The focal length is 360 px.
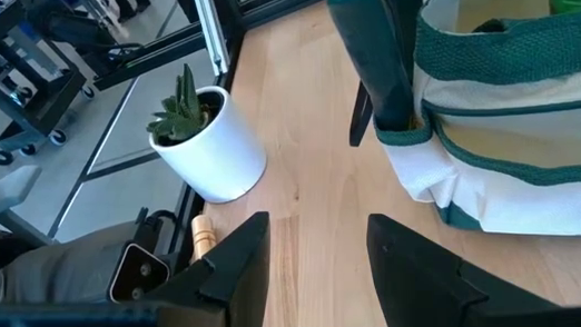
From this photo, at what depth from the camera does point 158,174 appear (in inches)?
73.44

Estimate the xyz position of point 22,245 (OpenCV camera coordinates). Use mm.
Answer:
(-619, 189, 822)

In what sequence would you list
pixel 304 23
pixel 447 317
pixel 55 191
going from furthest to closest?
pixel 55 191, pixel 304 23, pixel 447 317

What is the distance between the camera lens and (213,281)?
0.065 meters

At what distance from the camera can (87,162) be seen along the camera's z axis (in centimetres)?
228.7

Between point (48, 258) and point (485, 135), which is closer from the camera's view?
point (485, 135)

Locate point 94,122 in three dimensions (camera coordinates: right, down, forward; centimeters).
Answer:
(-147.1, -30.4, 268.6)

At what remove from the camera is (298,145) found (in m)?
0.329

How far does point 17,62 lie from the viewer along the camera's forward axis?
2948 millimetres

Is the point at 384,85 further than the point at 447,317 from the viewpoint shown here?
Yes

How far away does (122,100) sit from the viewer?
273.3cm

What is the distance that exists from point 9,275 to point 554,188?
33.02 inches

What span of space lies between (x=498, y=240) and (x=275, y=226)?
0.149 metres

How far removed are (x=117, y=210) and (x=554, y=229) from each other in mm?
1919

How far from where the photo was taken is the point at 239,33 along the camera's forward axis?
54.4cm

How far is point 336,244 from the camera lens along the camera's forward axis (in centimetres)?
24.5

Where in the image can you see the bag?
(535,137)
